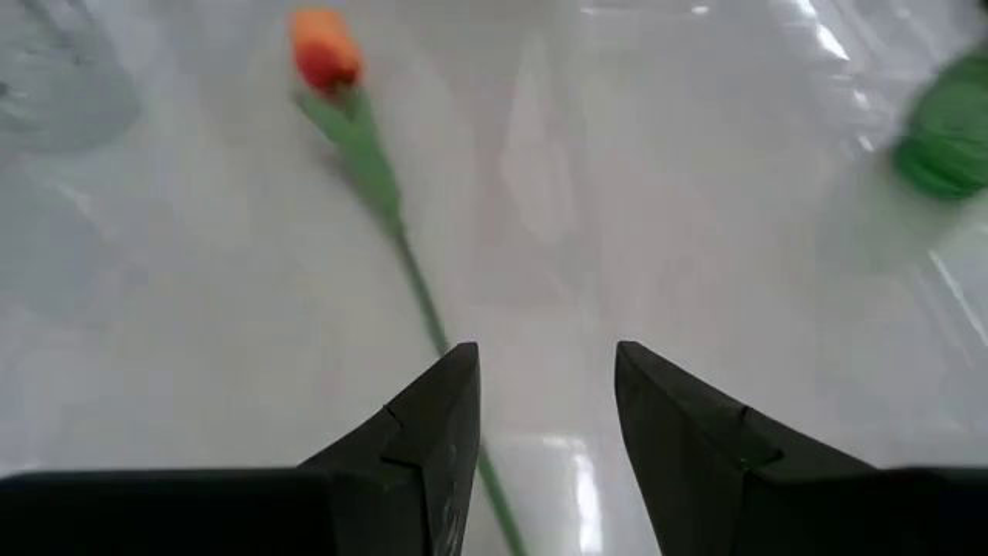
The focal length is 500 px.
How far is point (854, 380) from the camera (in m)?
0.22
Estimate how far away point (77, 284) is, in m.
0.21
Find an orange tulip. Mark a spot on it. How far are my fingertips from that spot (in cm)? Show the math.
Where the fingertips would meet: pixel (550, 365), depth ≈ 10.9 cm
Orange tulip: pixel (324, 45), depth ≈ 25.8 cm
Forward = object depth - fingertip depth = 25.8 - 10.9 = 14.9 cm
Right of the fingertips ≈ -10.3 cm
Down from the fingertips ≈ -14.1 cm
Total distance = √(forward² + right² + down²) = √(14.9² + (-10.3)² + (-14.1)²) = 23.0 cm
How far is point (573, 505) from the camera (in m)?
0.19
